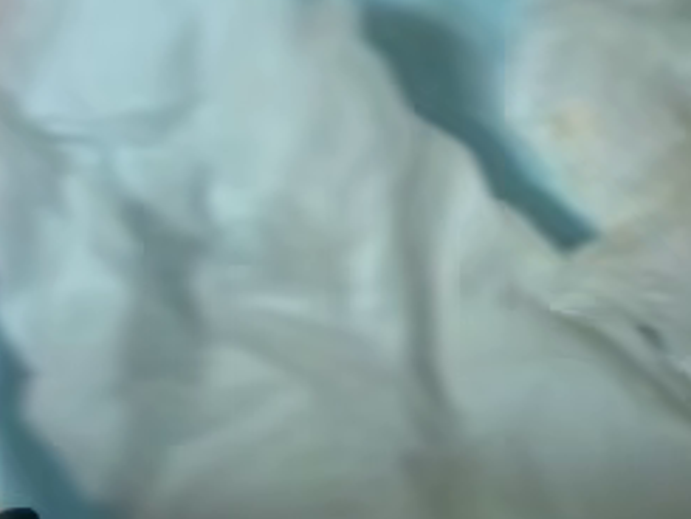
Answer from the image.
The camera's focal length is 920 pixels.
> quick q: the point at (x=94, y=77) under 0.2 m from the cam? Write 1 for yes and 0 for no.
1
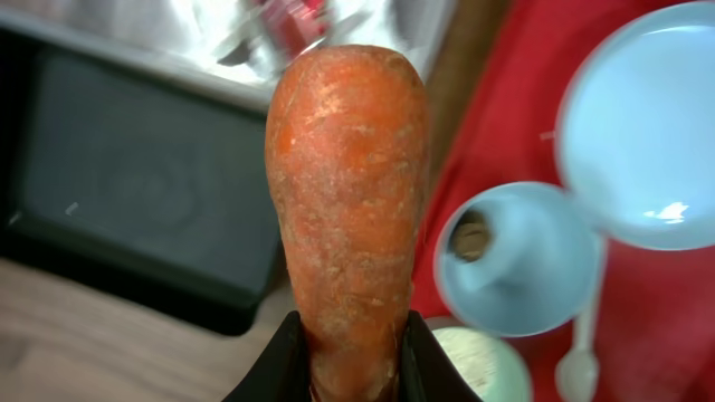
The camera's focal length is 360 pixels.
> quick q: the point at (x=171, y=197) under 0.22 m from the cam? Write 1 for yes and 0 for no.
0
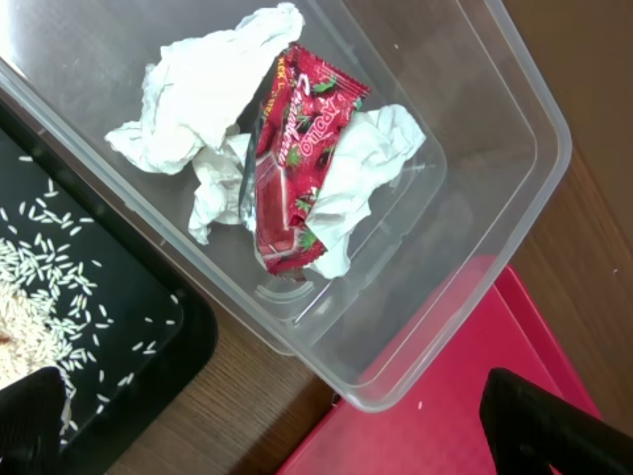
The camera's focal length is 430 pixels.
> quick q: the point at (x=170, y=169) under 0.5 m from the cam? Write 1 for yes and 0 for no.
1
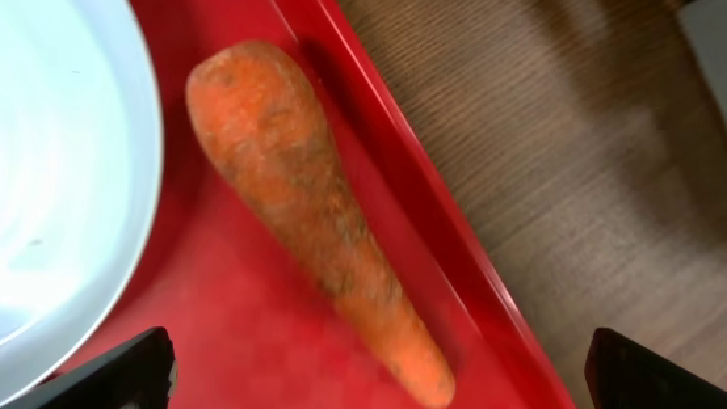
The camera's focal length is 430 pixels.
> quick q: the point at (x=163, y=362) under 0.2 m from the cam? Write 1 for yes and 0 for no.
1
